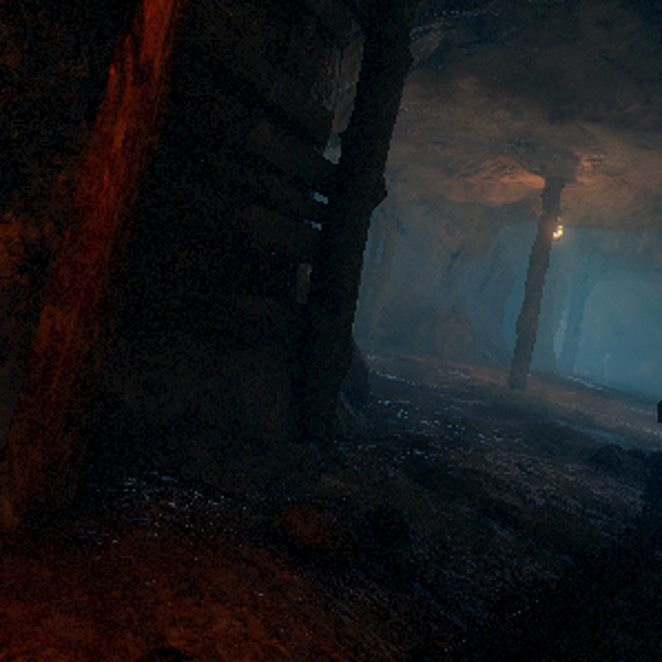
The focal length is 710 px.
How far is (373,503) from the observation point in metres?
4.47

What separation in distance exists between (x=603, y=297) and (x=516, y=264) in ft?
36.0

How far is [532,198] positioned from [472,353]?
5.45 m

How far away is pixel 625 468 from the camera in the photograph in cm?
805

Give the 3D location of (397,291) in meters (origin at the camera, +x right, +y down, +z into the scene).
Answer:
(1.95, -1.42, 22.72)

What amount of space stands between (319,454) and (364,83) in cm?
257

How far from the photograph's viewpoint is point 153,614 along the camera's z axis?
7.48ft

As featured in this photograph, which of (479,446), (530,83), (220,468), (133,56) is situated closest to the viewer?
(133,56)

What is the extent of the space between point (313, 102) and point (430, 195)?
52.5ft

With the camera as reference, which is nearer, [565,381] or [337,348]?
[337,348]

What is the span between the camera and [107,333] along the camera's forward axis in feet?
9.21

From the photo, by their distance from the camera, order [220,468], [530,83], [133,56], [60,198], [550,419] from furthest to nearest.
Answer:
1. [550,419]
2. [530,83]
3. [220,468]
4. [60,198]
5. [133,56]

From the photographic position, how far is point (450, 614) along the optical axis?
11.0ft

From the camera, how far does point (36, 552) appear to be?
2.55 meters

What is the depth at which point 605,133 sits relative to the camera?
11.9m

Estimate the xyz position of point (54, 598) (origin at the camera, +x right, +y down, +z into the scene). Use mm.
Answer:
(-861, 799, 2270)

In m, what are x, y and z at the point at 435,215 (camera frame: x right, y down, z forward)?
(3.14, -3.73, 22.38)

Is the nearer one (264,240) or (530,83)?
(264,240)

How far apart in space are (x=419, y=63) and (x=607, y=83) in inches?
99.3

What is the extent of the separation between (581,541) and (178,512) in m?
2.79

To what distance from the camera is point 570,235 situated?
26008mm

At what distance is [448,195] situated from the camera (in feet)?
63.5

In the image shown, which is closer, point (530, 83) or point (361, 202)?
point (361, 202)
